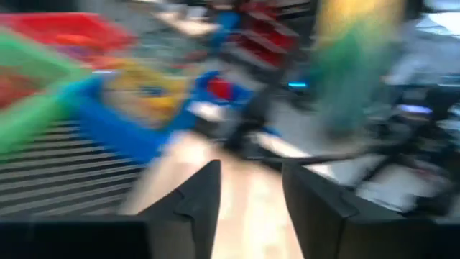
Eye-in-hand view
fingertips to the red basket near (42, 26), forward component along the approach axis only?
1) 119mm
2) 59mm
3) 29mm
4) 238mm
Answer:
4) 238mm
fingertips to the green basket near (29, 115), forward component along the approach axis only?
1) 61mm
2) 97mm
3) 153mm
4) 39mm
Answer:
2) 97mm
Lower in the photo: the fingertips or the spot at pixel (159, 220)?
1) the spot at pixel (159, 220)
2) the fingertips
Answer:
1) the spot at pixel (159, 220)
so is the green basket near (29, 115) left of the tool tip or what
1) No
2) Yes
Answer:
2) Yes
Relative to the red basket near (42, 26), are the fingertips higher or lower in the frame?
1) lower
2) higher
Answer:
1) lower
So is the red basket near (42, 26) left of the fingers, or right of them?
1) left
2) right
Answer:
1) left
